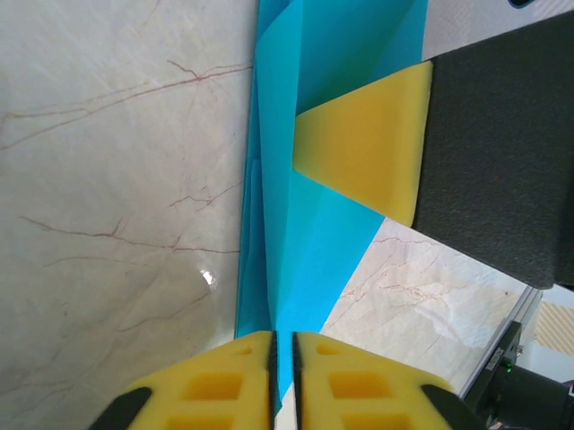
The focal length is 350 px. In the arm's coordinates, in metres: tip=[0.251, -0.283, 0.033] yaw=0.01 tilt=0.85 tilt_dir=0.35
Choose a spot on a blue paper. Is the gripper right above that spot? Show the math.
Blue paper: pixel (321, 49)
Going straight down, the gripper lands at: (244, 328)
Gap right in the picture ≈ 0.031 m
Gap up in the picture ≈ 0.081 m
Picture right, in the arm's axes = (cos(yaw), sin(yaw)) = (cos(0.01), sin(0.01)) = (1.000, 0.010)
Picture up, in the arm's axes = (-sin(yaw), cos(yaw)) = (-0.010, 1.000)
Move = gap right * picture right + gap up * picture up = 0.031 * (1.000, 0.010) + 0.081 * (-0.010, 1.000) = (0.030, 0.081) m
New position = tip + move = (0.251, -0.283) + (0.030, 0.081) = (0.281, -0.202) m
Length of the move = sqrt(0.030^2 + 0.081^2) = 0.086 m
Lined up (within 0.02 m)? 0.086 >= 0.02, so no
